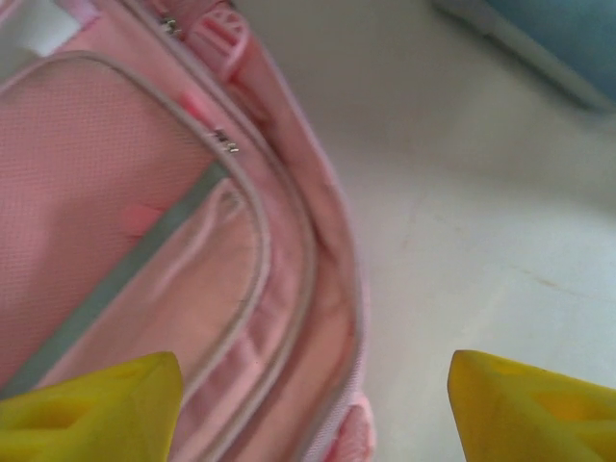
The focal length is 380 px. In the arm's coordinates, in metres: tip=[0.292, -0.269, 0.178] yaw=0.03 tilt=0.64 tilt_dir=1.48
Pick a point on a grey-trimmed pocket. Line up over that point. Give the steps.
Grey-trimmed pocket: at (115, 241)
Spot straight below the gripper: (293, 328)
Error right in the image ~ -0.081 m
Error up in the image ~ 0.044 m
Image right, in the arm's axes = (cos(yaw), sin(yaw)) = (cos(0.03), sin(0.03)) = (1.000, 0.030)
Image up, in the arm's axes = (-sin(yaw), cos(yaw)) = (-0.030, 1.000)
Move = error right * image right + error up * image up = -0.081 * (1.000, 0.030) + 0.044 * (-0.030, 1.000) = (-0.082, 0.042) m
Goal = tip + move = (0.292, -0.269) + (-0.082, 0.042) = (0.210, -0.227) m
Distance to move = sqrt((-0.082)**2 + 0.042**2) = 0.092 m
Already lined up (within 0.02 m)? 0.092 >= 0.02, so no
